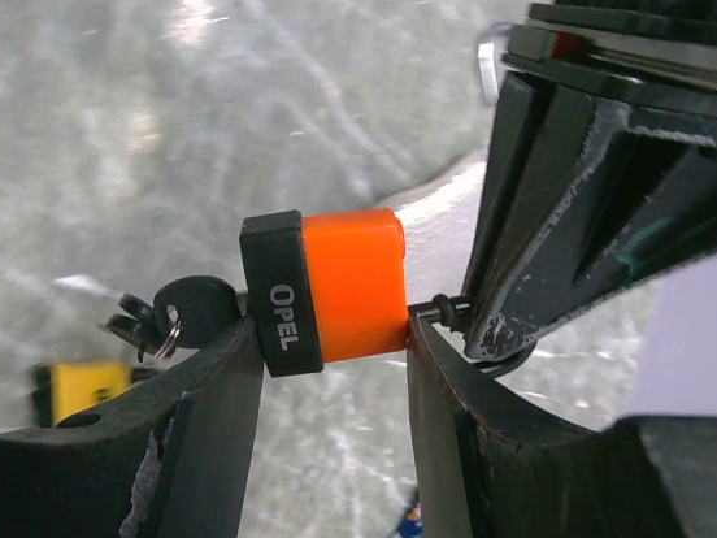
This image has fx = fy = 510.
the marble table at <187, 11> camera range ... 27.6 cm
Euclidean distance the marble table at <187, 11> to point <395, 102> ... 14.8 cm
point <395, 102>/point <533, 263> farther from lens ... point <395, 102>
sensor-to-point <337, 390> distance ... 36.4 cm
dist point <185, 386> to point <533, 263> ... 9.1 cm
